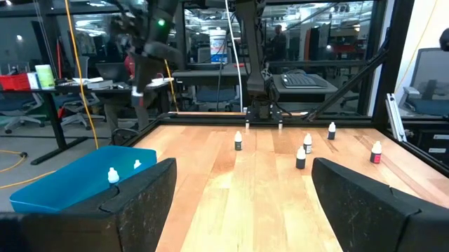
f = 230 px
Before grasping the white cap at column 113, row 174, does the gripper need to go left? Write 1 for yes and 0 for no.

1

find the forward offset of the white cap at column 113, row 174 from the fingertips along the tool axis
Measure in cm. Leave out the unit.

25.9

